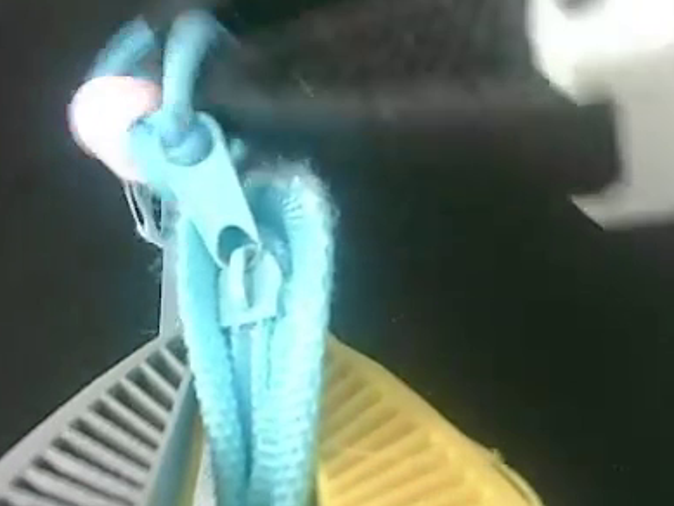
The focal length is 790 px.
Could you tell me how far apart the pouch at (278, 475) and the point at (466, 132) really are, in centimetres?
5.2cm
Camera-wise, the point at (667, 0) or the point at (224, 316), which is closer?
The point at (667, 0)
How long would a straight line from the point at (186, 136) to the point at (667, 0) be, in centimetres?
7.4cm
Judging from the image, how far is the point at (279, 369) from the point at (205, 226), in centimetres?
2.6cm
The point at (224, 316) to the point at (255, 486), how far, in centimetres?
2.6cm
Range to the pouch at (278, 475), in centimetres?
10.7cm
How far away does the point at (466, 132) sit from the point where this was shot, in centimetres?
10.2cm
